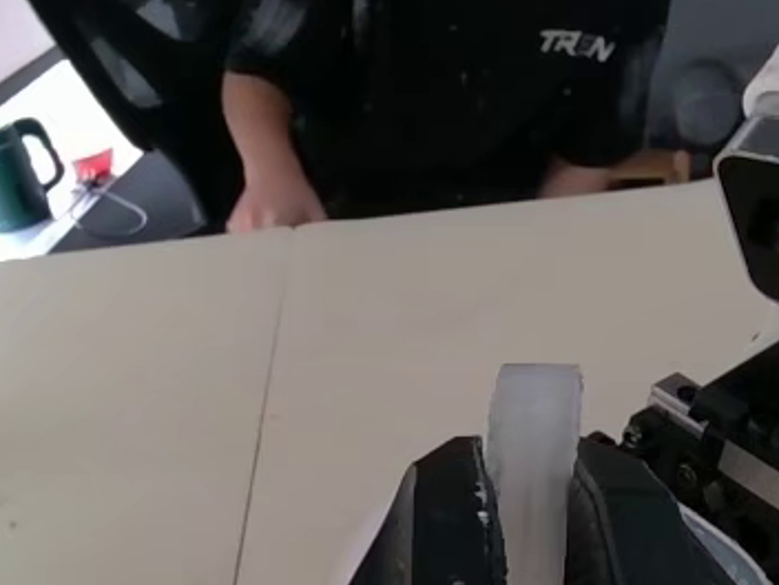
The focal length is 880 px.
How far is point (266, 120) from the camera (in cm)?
88.1
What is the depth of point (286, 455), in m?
0.451
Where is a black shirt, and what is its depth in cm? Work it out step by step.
Pixel: (452, 47)
Opposite edges: (235, 39), (660, 39)
Apparent size = 660 - 235 = 425 px
True size ~ 43.7 cm
Depth = focal length * true size / apparent size = 880 * 43.7 / 425 = 90.5 cm
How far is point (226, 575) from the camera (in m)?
0.389
